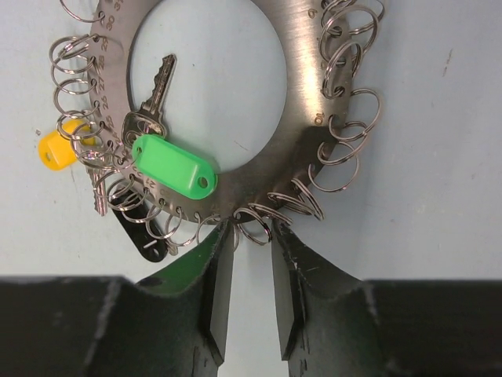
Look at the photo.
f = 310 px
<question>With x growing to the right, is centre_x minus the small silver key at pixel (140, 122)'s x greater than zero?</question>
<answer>yes</answer>
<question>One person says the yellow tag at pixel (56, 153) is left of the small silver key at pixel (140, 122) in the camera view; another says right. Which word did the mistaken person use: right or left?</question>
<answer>right</answer>
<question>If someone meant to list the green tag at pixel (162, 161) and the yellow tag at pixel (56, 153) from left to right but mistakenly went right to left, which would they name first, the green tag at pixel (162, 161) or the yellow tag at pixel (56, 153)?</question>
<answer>the green tag</answer>
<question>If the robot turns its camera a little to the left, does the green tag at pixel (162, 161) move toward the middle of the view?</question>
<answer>yes</answer>
